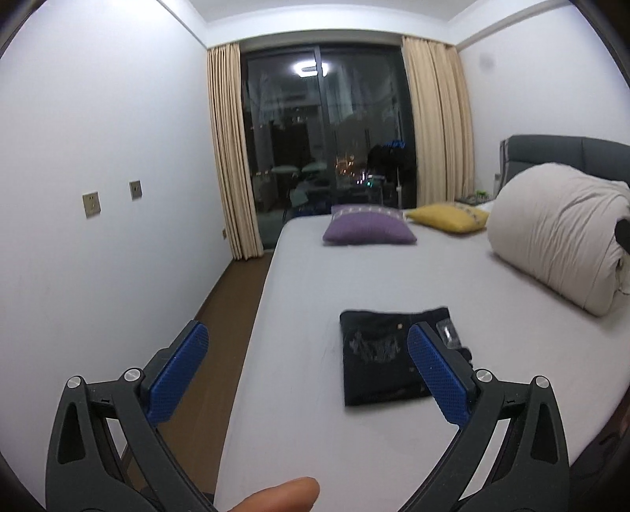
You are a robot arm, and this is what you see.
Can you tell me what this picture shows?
It shows a bedroom seen past a gripper's two blue-padded fingers, with a folded dark garment, cushions and rolled bedding on a white bed near a tall window.
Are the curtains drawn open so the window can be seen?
Yes, they are open.
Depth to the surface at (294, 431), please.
It's roughly 35.8cm from the lens.
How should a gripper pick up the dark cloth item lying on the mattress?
Pinch a fabric edge and lift gently.
